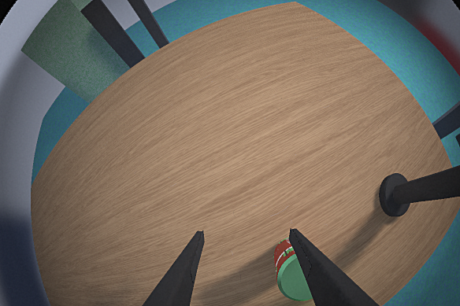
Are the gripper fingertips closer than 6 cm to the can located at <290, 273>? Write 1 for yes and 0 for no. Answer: 0
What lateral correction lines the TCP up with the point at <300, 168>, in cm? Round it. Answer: 11 cm to the right
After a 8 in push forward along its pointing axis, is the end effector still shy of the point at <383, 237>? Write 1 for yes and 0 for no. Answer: 0
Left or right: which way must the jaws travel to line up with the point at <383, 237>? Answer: right
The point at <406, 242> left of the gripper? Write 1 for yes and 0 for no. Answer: 0
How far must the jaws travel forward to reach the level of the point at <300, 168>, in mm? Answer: 185 mm
